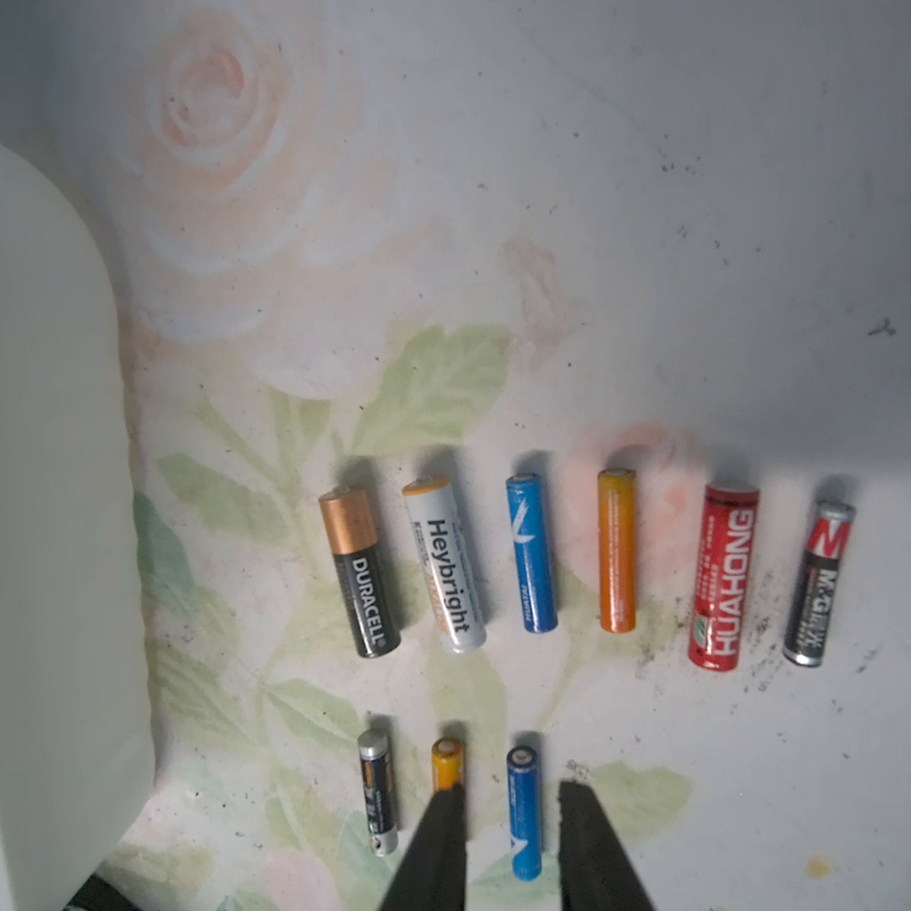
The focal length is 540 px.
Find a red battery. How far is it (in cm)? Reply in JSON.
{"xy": [729, 510], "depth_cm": 13.8}
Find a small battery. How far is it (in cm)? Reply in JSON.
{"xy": [831, 524], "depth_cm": 13.9}
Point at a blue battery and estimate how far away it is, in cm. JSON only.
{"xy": [526, 494], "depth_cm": 14.9}
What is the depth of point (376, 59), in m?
0.137
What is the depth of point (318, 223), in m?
0.149
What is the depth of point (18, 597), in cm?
13.3
